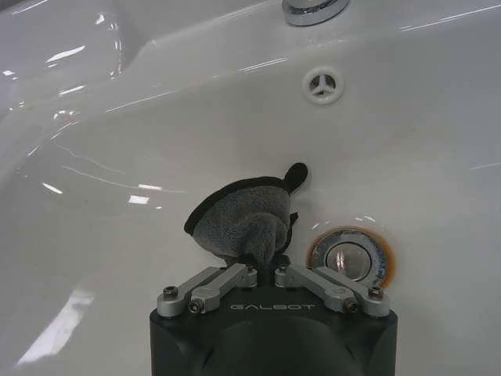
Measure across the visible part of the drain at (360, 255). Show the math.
True span ~ 6.0 cm
Edges: (316, 240), (391, 266)
Span in pixels = sqrt((391 - 316)**2 + (266 - 240)**2) = 79 px
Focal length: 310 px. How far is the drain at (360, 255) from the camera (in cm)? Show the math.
Distance from the camera = focal length * true span / span in pixels = 310 * 6.0 / 79 = 23.5 cm
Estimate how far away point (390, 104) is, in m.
0.21
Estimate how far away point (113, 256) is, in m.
0.29
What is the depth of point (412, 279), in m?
0.22
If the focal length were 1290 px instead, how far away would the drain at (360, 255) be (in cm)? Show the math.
Distance from the camera = focal length * true span / span in pixels = 1290 * 6.0 / 79 = 98.0 cm
